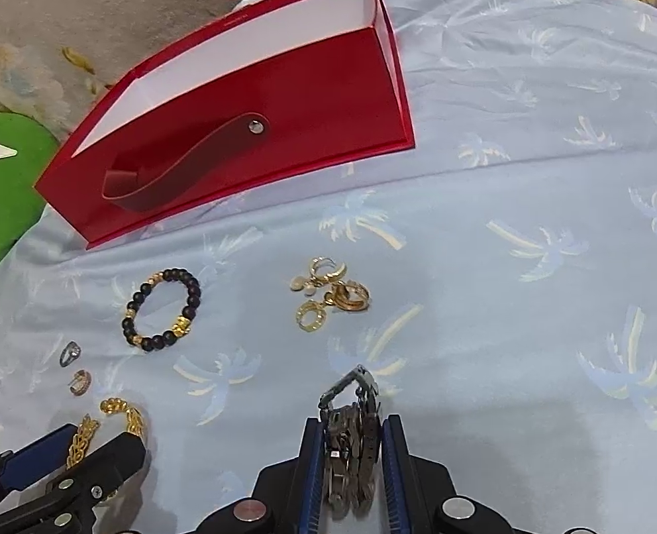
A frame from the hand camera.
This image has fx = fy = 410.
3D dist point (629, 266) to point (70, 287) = 40.2 centimetres
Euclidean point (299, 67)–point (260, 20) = 25.6 centimetres
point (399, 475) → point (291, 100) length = 23.5 centimetres
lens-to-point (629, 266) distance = 15.4 centimetres
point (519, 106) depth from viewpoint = 27.9 centimetres
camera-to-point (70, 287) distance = 31.4 centimetres
